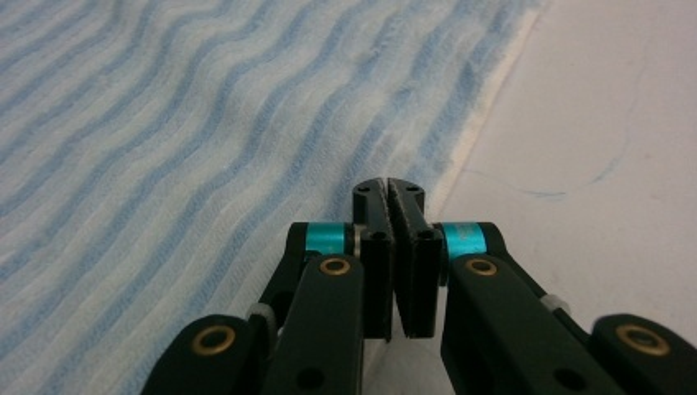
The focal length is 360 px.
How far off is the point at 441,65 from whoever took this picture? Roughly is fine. 15 cm.
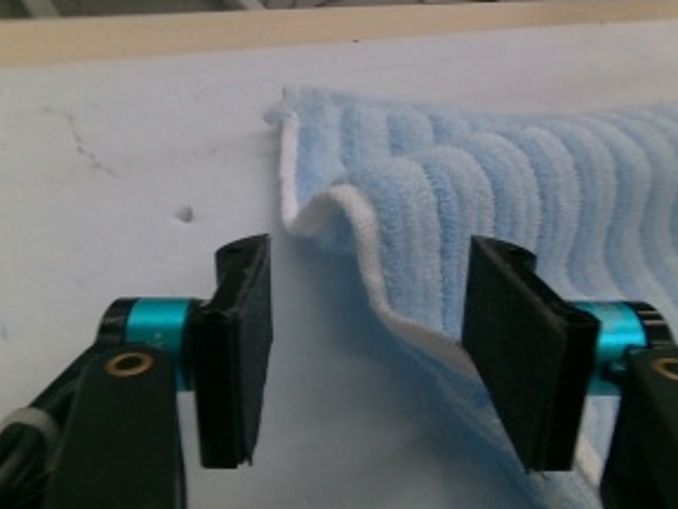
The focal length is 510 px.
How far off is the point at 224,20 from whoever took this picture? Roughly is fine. 26 cm.
